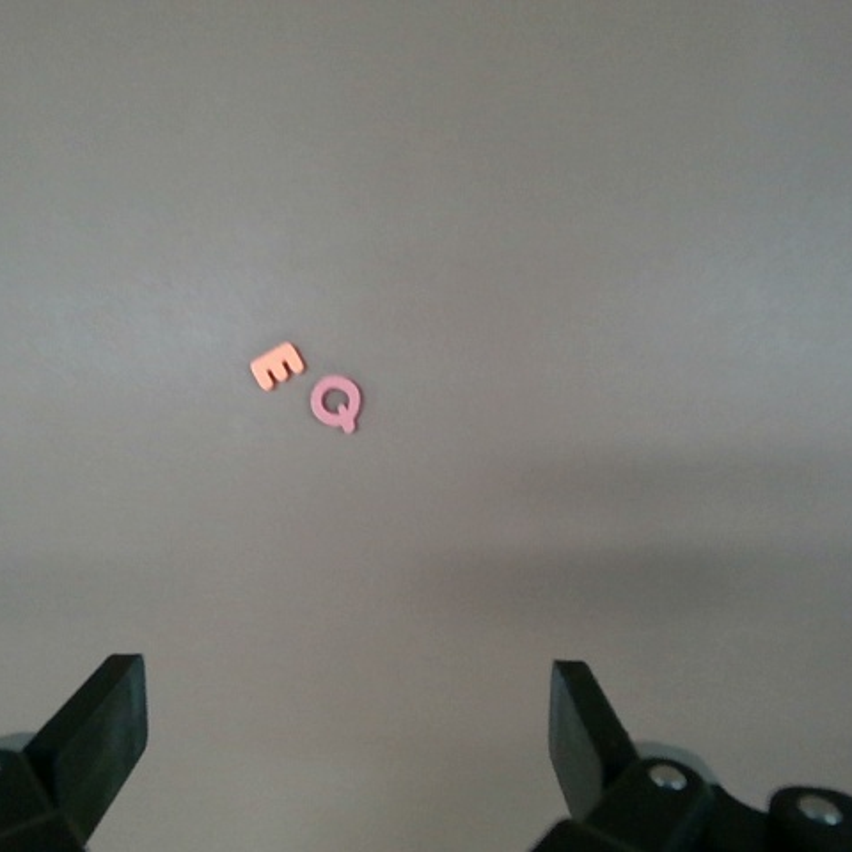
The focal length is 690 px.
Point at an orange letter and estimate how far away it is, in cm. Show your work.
Location: (274, 368)
Endpoints: (255, 378), (299, 354)
Apparent size = √((299 - 255)² + (378 - 354)²) = 50 px
True size ≈ 3.3 cm
Depth = focal length · true size / apparent size = 690 · 3.3 / 50 = 45.5 cm
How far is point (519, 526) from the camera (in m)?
0.463
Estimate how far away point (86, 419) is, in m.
0.465
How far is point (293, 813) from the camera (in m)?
0.481
